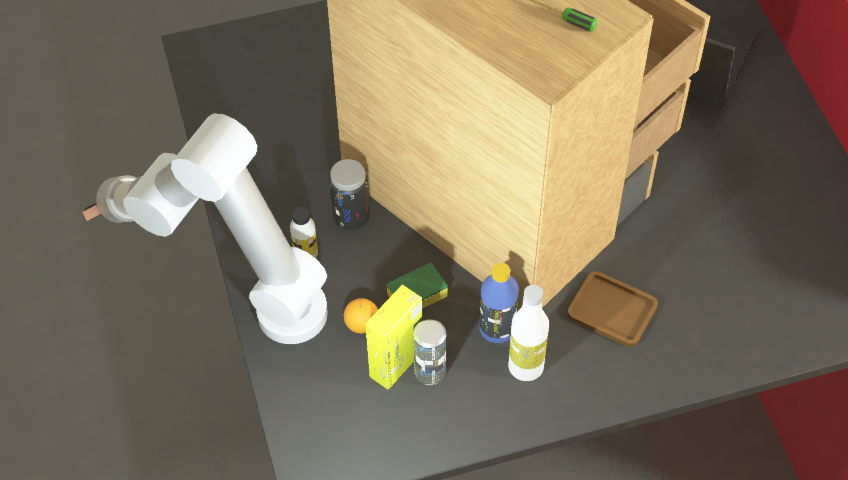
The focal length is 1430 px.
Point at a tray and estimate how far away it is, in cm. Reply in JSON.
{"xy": [612, 309], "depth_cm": 249.6}
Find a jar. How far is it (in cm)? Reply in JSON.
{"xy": [349, 194], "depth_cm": 250.3}
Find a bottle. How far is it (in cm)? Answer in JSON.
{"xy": [303, 231], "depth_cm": 248.6}
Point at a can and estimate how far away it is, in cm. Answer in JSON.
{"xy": [430, 352], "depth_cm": 232.2}
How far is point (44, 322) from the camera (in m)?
3.579
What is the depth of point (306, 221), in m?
2.473
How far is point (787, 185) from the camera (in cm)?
264.9
